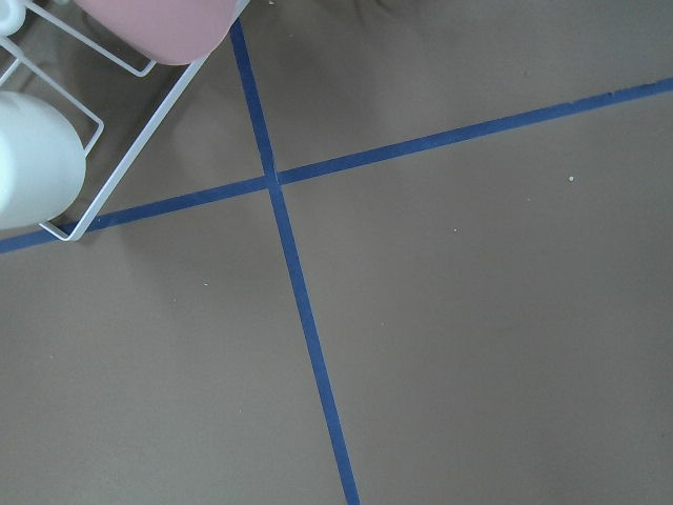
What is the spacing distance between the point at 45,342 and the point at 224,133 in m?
0.206

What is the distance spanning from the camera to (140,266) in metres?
0.365

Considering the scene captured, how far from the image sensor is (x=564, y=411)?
1.244ft

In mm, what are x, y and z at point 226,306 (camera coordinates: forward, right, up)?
(368, -83, -39)

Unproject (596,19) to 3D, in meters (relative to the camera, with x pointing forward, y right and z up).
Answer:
(0.372, 0.198, 0.180)

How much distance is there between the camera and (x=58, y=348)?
1.197ft

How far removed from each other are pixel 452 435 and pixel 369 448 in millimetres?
65

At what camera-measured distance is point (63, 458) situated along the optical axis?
0.367 metres

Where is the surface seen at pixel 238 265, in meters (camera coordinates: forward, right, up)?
(0.368, -0.074, -0.008)

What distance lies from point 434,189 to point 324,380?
0.167 m

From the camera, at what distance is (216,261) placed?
36.7cm

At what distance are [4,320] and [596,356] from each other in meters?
0.450

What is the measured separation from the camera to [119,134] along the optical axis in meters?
0.362

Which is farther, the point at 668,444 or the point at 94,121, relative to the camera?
the point at 668,444

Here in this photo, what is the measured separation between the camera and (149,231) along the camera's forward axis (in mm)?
365

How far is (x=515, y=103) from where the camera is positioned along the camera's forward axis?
14.63 inches

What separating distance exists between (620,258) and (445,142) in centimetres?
16.3

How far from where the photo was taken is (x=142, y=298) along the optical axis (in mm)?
366

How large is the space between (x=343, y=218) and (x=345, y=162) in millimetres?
42
